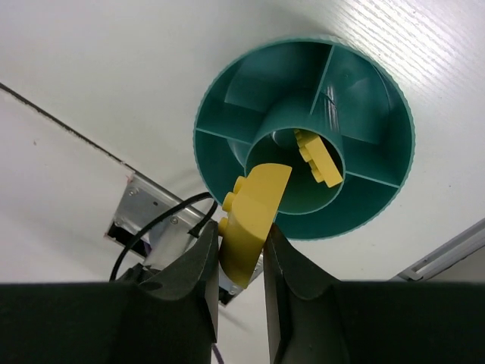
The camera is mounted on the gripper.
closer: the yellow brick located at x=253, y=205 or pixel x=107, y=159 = yellow brick located at x=253, y=205
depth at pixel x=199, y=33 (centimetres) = 26
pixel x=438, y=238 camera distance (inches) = 13
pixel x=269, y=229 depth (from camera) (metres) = 0.13
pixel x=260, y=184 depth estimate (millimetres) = 147
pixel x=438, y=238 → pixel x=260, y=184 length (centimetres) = 27
